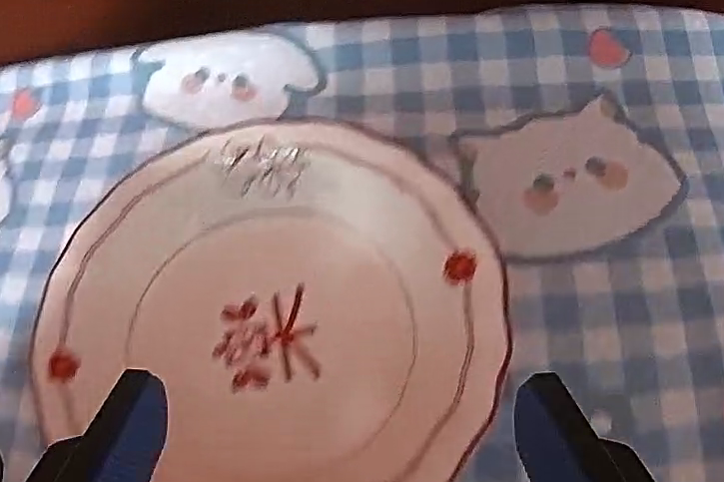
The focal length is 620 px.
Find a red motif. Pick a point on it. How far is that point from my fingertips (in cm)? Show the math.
Where the fingertips would meet: pixel (343, 394), depth ≈ 12.9 cm
Red motif: pixel (246, 344), depth ≈ 23.5 cm
Forward = object depth − fingertip depth = 23.5 − 12.9 = 10.6 cm
Right of the fingertips ≈ -3.7 cm
Down from the fingertips ≈ 1.0 cm
Distance = √(forward² + right² + down²) = √(10.6² + (-3.7)² + 1.0²) = 11.3 cm
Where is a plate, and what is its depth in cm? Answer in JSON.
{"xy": [307, 286], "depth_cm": 24.3}
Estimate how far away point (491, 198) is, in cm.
26.3
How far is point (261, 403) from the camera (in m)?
0.222
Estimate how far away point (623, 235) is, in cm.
24.5
